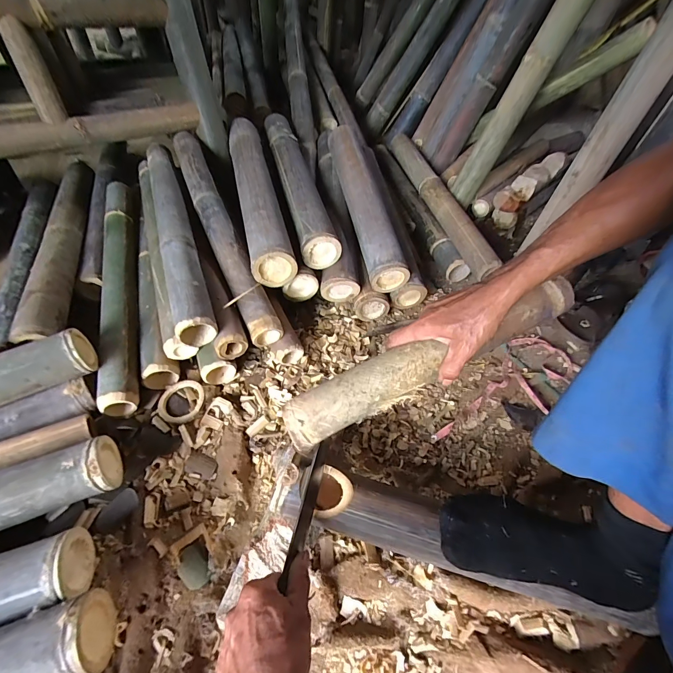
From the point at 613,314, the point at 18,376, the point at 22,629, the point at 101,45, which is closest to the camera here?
the point at 22,629

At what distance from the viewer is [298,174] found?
80.0 cm

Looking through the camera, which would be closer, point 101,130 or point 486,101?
point 101,130

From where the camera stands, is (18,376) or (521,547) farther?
(18,376)

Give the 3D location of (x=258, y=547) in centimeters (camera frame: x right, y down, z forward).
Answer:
(-10.1, 27.2, 43.8)

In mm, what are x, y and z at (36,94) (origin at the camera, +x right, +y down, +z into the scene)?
(-648, -522, 732)

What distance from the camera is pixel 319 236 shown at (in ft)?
2.143

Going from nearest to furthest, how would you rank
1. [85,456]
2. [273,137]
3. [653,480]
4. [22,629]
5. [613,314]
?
[653,480], [22,629], [85,456], [613,314], [273,137]

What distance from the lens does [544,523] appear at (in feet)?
1.343

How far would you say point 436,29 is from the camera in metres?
1.167

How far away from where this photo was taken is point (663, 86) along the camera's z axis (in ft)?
2.085

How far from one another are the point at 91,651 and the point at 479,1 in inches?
62.53

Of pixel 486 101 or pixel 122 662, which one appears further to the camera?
pixel 486 101

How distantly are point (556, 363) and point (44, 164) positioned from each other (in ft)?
5.055

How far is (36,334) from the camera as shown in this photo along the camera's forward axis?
1.891 ft

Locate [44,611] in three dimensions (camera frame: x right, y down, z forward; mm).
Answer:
(-304, 286, 353)

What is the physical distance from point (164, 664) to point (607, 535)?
1.717ft

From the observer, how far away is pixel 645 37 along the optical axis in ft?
2.280

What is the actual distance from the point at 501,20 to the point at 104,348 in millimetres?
1269

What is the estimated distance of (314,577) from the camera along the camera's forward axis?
1.484 feet

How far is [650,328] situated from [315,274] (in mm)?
569

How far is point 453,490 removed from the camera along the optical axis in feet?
1.834

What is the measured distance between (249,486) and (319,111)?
4.097 ft
